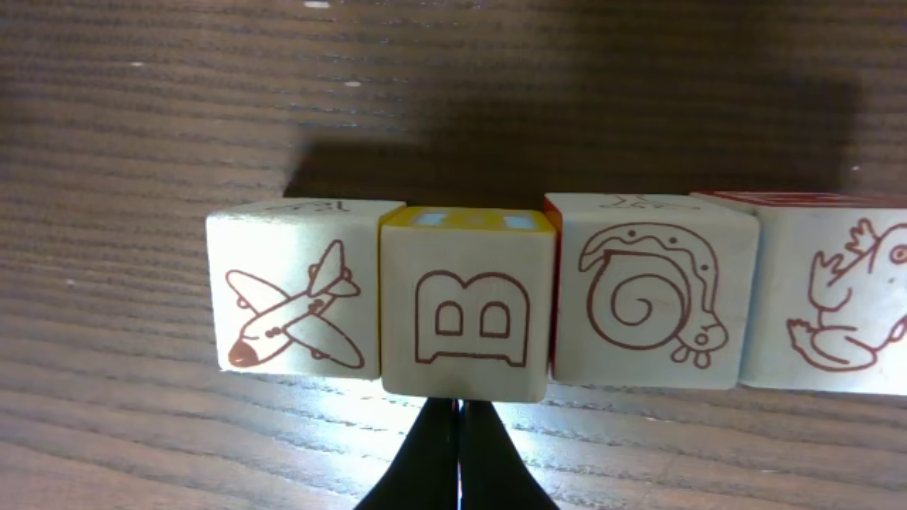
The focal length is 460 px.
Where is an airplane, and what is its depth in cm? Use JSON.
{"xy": [295, 291], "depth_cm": 7.8}
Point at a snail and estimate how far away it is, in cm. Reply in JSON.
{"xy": [652, 291], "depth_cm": 7.3}
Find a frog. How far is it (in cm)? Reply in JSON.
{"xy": [843, 298], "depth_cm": 7.0}
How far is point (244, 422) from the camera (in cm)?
12.0
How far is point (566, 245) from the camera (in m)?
0.073
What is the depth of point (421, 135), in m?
0.101
